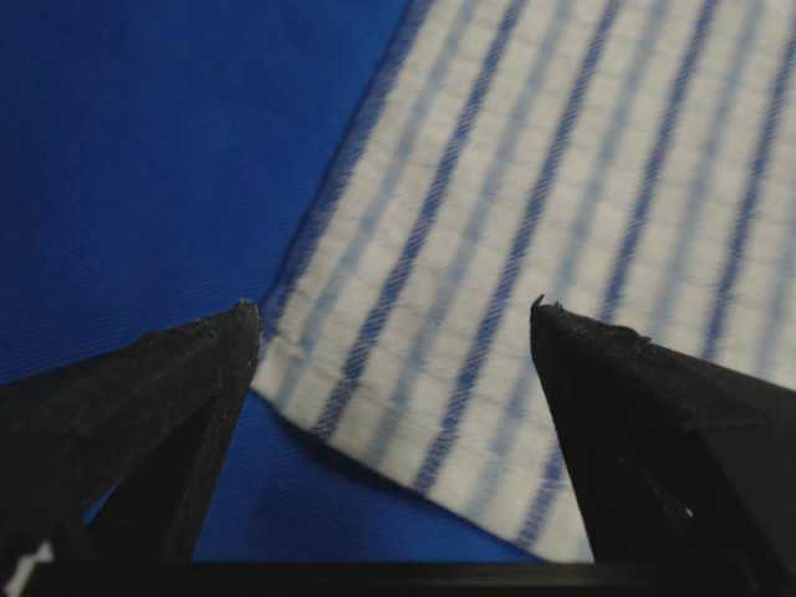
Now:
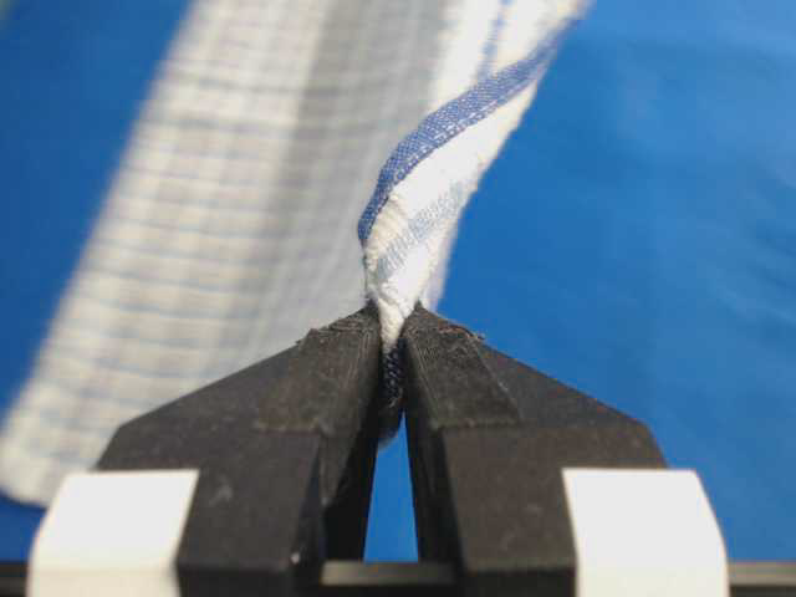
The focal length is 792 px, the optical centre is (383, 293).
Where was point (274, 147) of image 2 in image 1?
out of view
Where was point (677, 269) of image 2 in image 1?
out of view
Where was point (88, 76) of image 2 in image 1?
out of view
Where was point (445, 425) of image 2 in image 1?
on the gripper
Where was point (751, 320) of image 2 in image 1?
out of view
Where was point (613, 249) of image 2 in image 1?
out of view
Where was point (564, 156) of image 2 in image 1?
out of view
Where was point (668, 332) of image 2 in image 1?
out of view
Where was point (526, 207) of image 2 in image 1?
out of view
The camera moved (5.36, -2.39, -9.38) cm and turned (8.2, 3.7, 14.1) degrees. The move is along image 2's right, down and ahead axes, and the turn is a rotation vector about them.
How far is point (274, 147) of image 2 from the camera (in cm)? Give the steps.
Match in image 1: out of view, so can't triangulate
Estimated depth ≈ 36.8 cm
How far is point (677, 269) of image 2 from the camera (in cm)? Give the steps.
Match in image 1: out of view, so can't triangulate
Estimated depth ≈ 31.0 cm
